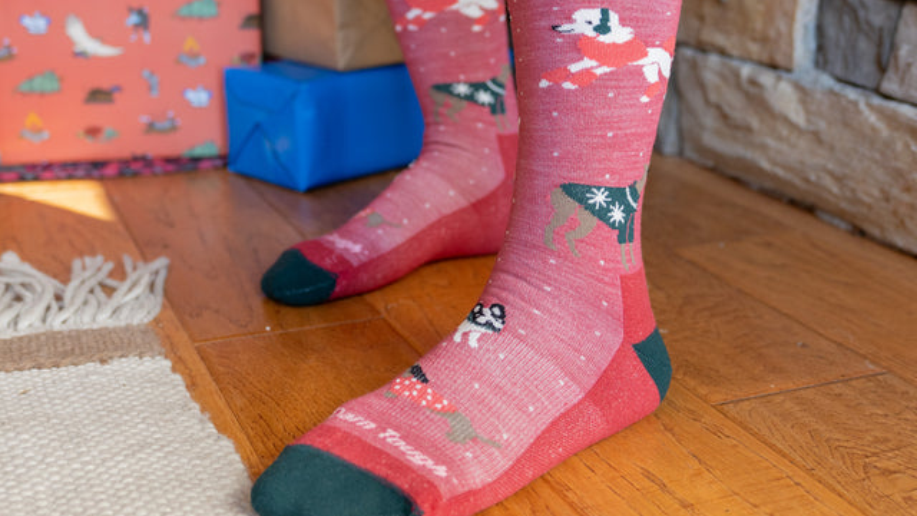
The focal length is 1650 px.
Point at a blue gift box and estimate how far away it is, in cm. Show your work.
Position in the image: (320, 122)
Edges: (229, 123), (421, 121)
Size in the image = sqrt((421 - 229)^2 + (123 - 121)^2) = 192 px
Physical size: about 16.1 cm
Depth = focal length * physical size / size in the image = 1650 * 16.1 / 192 = 138.4 cm
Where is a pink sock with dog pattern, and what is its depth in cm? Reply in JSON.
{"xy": [540, 281], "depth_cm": 89.7}
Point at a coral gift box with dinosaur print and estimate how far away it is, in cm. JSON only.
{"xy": [112, 49], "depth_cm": 140.6}
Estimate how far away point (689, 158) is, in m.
1.423
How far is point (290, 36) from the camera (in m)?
1.452
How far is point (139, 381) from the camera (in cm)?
96.3
